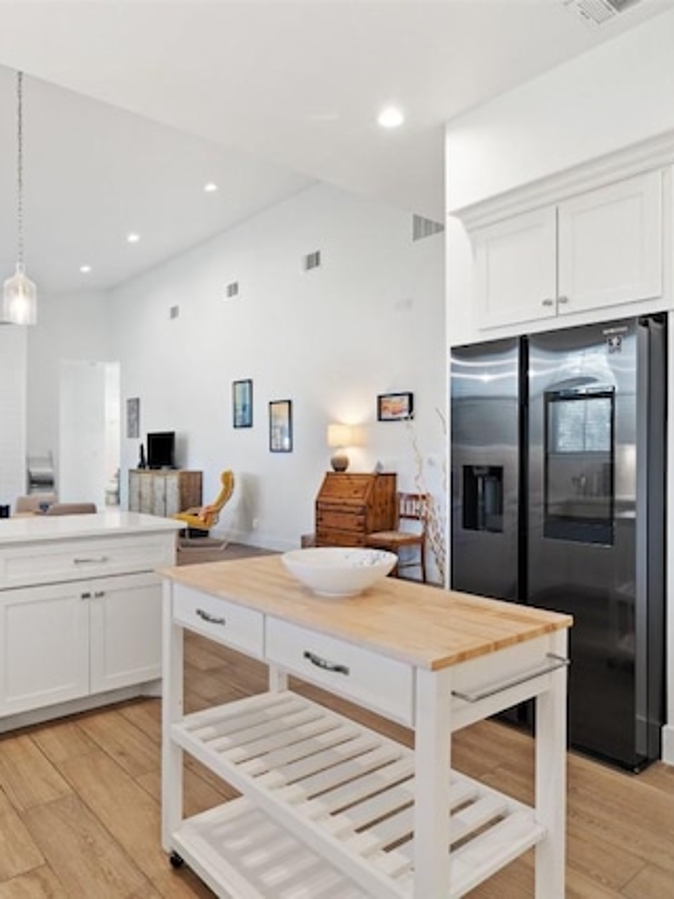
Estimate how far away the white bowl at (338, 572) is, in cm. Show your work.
Opposite edges: (282, 565), (395, 565)
Real span ≈ 30.2 cm
Span in the image = 395 - 282 = 113 px
Focal length ≈ 620 px
Distance from the camera = focal length * real span / span in the image = 620 * 30.2 / 113 = 165.7 cm
